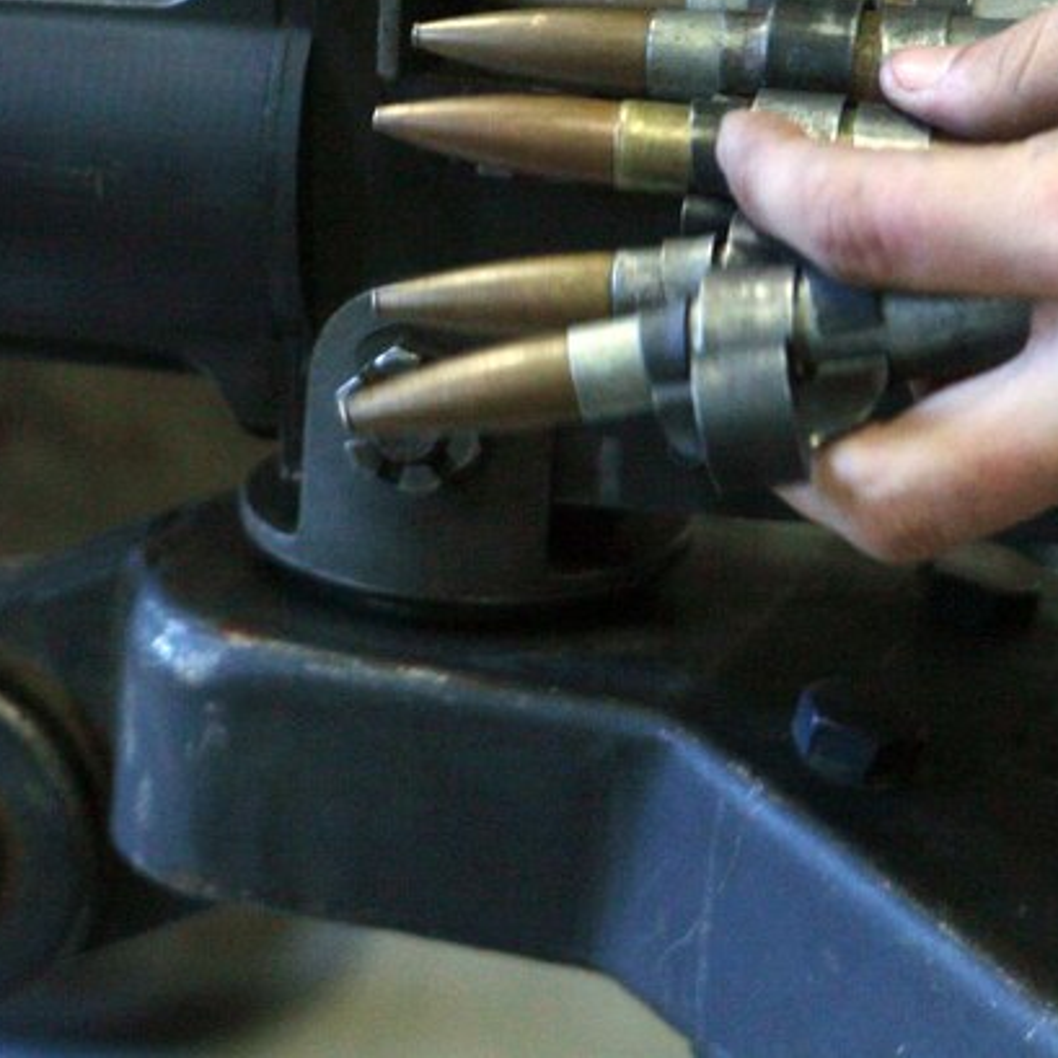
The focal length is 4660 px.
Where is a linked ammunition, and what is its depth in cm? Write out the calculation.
Location: (712, 366)
Opposite edges: (345, 412), (1028, 327)
Apparent size = sqrt((1028 - 345)**2 + (412 - 327)**2) = 688 px
Physical size ~ 11.4 cm
Distance = focal length * physical size / apparent size = 4660 * 11.4 / 688 = 77.2 cm
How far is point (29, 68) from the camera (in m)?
0.866
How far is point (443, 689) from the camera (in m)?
0.860
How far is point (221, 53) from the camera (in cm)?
86.2
